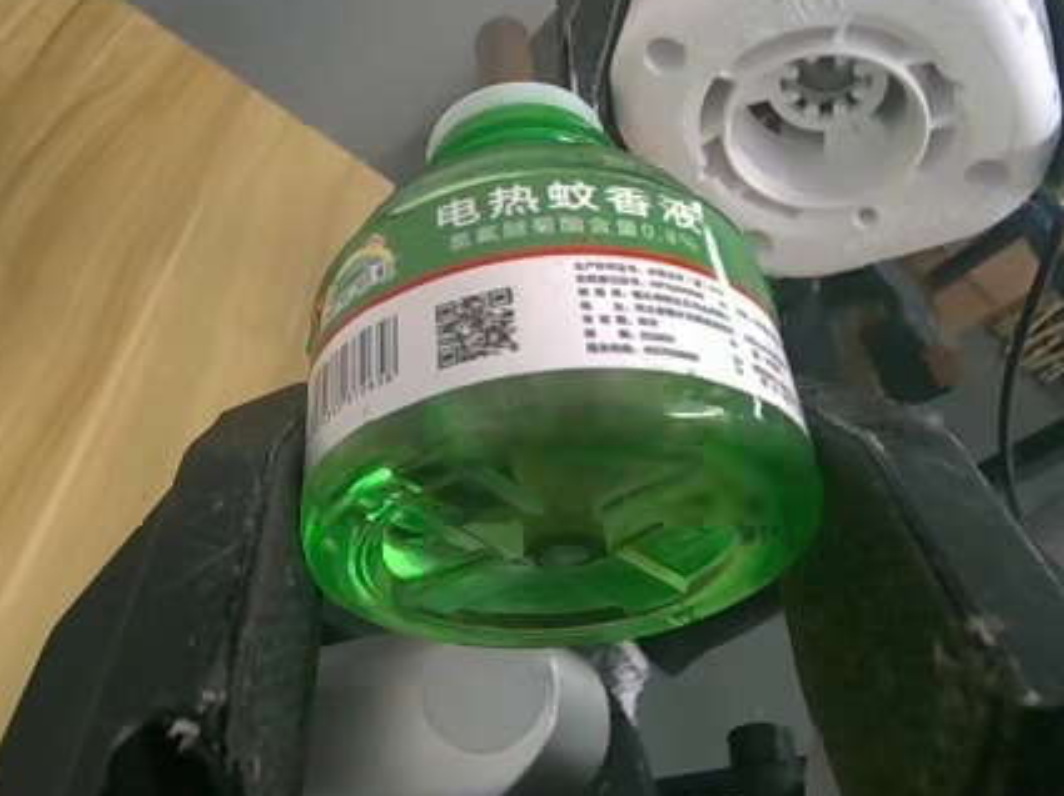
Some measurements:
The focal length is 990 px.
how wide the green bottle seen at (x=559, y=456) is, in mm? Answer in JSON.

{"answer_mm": 38}

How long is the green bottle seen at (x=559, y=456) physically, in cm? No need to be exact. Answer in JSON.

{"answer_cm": 5}

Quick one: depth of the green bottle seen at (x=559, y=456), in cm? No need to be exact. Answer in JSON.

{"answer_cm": 7}

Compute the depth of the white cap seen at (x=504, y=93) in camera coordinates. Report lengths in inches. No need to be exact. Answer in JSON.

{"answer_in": 4}

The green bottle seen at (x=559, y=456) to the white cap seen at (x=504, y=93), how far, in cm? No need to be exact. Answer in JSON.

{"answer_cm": 5}

